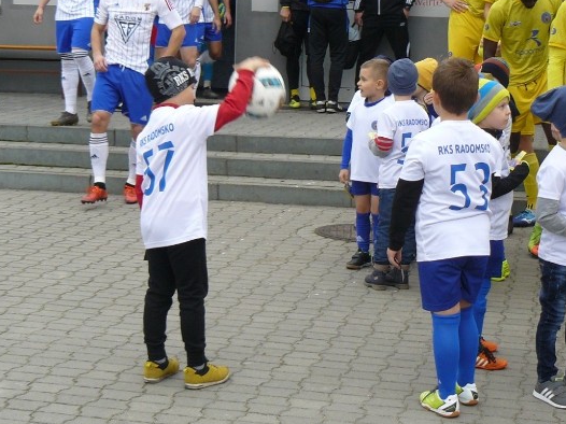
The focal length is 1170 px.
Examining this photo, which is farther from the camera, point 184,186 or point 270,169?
point 270,169

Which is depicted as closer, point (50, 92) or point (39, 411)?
point (39, 411)

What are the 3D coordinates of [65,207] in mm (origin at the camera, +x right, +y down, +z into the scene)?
(-1961, -46, 10651)

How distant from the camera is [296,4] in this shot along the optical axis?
558 inches

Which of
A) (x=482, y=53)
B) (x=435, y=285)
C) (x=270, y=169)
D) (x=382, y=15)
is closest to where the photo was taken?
(x=435, y=285)

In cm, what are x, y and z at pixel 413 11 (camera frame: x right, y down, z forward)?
(163, -251, 1447)

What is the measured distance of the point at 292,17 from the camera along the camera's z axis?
14.3m

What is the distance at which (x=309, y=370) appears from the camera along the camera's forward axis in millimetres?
6389

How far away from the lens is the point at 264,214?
10.5 m

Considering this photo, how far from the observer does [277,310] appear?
7.53 metres

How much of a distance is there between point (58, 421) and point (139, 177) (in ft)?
4.34

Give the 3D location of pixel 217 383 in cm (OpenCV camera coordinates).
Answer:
(-34, 89, 614)

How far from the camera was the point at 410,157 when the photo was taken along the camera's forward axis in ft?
18.1

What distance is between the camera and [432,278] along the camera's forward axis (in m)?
5.55

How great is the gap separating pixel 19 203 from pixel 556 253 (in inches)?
247

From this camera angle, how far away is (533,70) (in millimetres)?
9243

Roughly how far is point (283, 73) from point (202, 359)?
930 centimetres

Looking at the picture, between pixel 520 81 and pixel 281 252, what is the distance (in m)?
2.37

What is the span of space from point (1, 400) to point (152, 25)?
16.6 feet

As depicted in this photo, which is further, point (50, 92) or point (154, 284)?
point (50, 92)

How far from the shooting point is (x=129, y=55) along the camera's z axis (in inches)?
400

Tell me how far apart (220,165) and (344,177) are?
3423 millimetres

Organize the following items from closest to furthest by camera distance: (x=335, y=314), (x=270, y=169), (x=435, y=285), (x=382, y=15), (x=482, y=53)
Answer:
(x=435, y=285) < (x=335, y=314) < (x=482, y=53) < (x=270, y=169) < (x=382, y=15)
